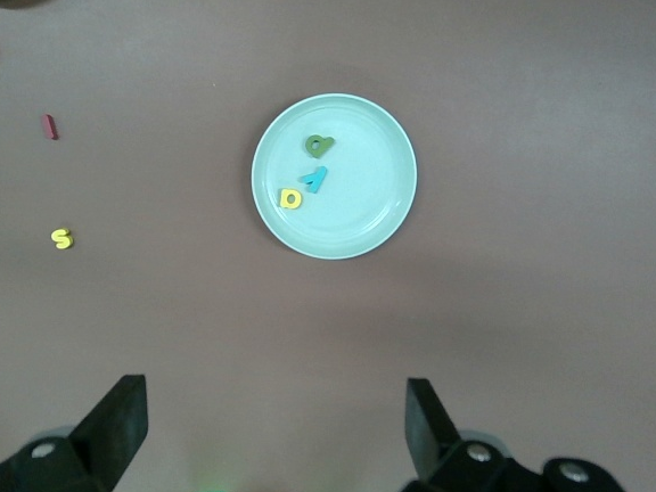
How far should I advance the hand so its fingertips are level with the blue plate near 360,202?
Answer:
400 millimetres
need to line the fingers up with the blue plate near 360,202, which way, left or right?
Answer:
right
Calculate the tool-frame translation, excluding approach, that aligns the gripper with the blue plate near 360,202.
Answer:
right by 79 millimetres and up by 45 millimetres
